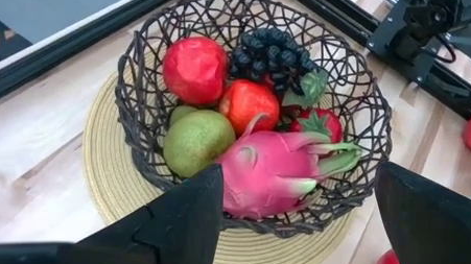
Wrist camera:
**Question:** Sighting down the gripper, is the pink dragon fruit at (276, 173) within 46 millimetres of that line? True or false?
**Answer:** False.

**Question:** If the hand keeps moving straight where it points, how far until the fingertips are level with the pink dragon fruit at (276, 173)? In millimeters, please. Reply in plain English.
**Answer:** 188 millimetres ahead.

